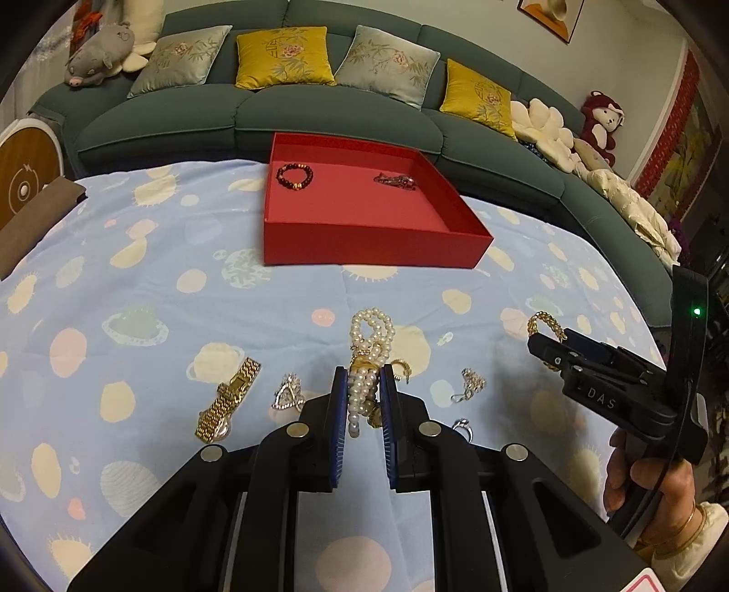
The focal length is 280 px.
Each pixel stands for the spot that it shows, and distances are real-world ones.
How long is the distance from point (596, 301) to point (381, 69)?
1.195 meters

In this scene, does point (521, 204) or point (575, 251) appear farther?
point (521, 204)

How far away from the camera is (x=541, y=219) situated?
115.7 centimetres

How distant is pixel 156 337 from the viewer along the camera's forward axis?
17.7 cm

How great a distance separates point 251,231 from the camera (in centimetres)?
27.4

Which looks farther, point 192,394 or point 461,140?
point 461,140

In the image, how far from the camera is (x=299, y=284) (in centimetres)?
24.6

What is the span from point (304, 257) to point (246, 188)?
0.159 meters

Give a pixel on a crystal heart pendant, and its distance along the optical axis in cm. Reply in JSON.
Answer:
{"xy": [288, 392], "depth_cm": 18.4}

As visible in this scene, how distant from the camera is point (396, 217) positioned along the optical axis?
1.158 feet

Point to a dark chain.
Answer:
(395,180)

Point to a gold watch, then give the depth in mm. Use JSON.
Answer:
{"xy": [228, 401], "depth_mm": 166}

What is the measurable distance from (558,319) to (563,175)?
1.282m

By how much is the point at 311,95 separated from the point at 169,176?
737mm

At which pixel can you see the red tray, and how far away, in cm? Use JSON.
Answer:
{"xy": [378, 242], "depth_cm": 25.6}

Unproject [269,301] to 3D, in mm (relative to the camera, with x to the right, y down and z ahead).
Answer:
(-81, -4, 227)

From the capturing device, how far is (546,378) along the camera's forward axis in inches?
9.66

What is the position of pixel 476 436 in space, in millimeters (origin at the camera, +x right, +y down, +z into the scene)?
(86, 102, 193)

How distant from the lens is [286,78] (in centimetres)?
82.2

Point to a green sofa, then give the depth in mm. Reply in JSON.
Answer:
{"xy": [319, 114], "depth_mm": 730}

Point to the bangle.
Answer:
(542, 321)

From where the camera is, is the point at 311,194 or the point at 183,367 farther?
the point at 311,194

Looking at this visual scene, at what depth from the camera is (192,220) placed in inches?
10.36
